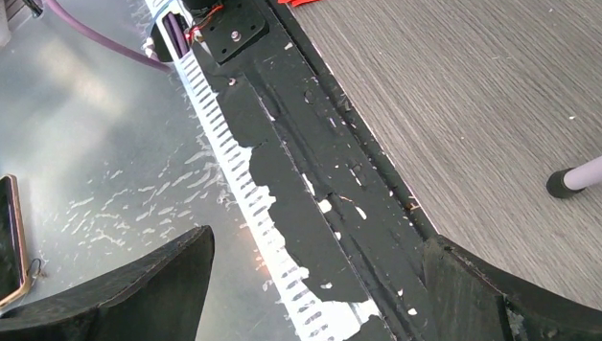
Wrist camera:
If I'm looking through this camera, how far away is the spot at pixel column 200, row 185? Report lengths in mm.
About 426mm.

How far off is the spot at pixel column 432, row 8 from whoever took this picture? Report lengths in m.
About 0.375m.

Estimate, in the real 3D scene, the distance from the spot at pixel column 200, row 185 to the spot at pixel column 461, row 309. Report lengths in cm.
About 35.2cm.

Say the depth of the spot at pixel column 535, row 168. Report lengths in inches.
About 11.6in.

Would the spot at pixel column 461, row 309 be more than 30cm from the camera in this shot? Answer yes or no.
No.

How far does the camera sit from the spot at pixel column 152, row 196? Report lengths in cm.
About 45.1cm.

